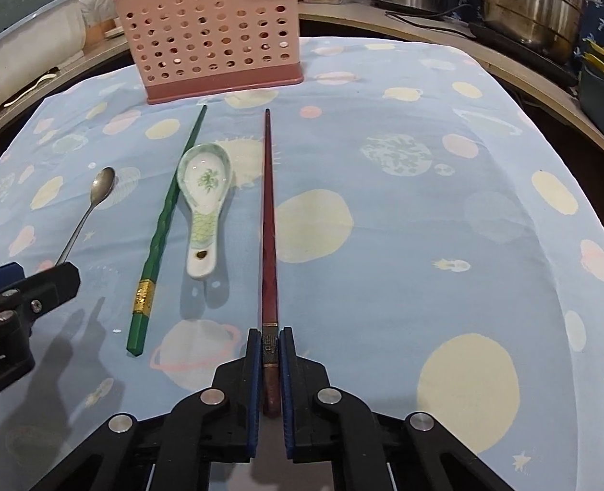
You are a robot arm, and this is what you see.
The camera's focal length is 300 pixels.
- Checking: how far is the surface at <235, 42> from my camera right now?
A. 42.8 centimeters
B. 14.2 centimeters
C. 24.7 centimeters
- C
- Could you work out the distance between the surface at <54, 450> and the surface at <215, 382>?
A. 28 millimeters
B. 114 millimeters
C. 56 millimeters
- B
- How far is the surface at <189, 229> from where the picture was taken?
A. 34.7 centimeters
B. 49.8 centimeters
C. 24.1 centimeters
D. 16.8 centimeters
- D
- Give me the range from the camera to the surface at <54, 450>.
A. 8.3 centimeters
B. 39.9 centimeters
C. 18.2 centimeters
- A
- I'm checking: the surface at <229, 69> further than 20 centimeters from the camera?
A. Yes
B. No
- A
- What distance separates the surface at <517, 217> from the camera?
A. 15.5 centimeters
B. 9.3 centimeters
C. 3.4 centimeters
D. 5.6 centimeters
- A
